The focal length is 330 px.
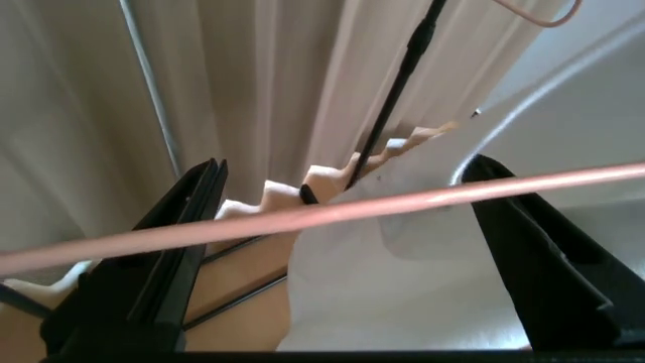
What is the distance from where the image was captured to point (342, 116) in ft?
3.482

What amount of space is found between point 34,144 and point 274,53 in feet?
1.634

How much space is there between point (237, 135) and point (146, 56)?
1.086ft

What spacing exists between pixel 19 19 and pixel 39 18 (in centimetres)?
2.4

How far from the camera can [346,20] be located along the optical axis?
0.679 metres

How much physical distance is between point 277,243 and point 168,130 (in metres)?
0.590

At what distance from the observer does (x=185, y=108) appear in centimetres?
67.5

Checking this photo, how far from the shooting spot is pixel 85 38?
1.703 ft

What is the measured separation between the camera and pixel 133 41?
20.48 inches

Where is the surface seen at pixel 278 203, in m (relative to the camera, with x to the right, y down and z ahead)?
(-0.148, 0.082, 1.224)

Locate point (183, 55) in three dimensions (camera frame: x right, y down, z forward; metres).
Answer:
(-0.245, -0.228, 0.595)

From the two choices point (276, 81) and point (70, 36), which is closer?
point (70, 36)

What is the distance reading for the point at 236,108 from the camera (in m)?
0.774

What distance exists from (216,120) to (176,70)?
0.231 meters

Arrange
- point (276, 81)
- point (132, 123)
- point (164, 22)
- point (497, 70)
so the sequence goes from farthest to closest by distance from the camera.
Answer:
point (497, 70)
point (276, 81)
point (132, 123)
point (164, 22)

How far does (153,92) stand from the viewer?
61.1 cm

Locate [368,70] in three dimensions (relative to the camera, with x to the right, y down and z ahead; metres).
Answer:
(0.138, -0.306, 0.902)

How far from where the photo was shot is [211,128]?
822 mm

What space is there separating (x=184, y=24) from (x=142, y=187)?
0.481 m

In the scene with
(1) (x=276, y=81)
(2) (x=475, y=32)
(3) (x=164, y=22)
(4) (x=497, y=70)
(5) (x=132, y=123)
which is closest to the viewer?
(3) (x=164, y=22)

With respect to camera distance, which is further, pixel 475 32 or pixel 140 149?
pixel 475 32

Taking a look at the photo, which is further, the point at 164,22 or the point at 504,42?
the point at 504,42

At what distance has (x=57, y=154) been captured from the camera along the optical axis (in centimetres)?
64.2
